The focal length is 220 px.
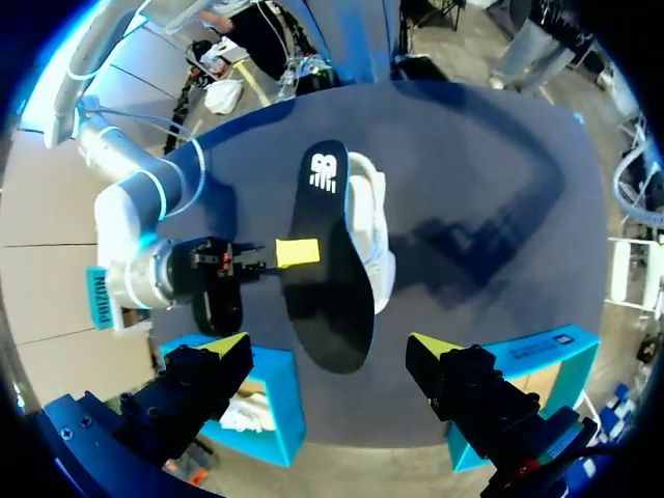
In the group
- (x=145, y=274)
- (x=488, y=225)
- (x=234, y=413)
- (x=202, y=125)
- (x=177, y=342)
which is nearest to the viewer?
(x=145, y=274)

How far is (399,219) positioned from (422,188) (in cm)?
8.2

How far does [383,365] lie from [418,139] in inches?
19.63

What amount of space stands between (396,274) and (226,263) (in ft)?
1.06

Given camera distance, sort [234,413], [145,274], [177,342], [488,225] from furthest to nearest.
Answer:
[177,342], [234,413], [488,225], [145,274]

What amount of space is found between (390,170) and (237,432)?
0.78 m

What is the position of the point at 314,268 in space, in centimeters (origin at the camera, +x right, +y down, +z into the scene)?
(-1.5, 1.4, 21.3)

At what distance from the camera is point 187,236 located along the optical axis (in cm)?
56.5

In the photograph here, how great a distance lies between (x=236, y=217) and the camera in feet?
1.69

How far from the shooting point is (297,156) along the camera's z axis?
46.9 cm

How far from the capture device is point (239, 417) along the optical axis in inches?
16.42

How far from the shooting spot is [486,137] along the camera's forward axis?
0.35m

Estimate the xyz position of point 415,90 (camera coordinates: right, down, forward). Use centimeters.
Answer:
(20.5, -39.3, 39.0)

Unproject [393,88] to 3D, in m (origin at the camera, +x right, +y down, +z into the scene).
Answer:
(0.153, -0.400, 0.403)

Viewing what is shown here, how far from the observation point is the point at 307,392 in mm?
475

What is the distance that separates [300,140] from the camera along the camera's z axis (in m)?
0.47

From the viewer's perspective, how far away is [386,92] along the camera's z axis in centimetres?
40.9

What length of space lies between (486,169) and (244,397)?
82.4 centimetres

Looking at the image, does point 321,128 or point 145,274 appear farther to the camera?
point 321,128

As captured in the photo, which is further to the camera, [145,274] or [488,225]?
[488,225]

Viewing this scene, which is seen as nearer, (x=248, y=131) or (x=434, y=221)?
(x=434, y=221)

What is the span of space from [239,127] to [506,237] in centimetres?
73.4

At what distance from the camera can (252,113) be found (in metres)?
0.50
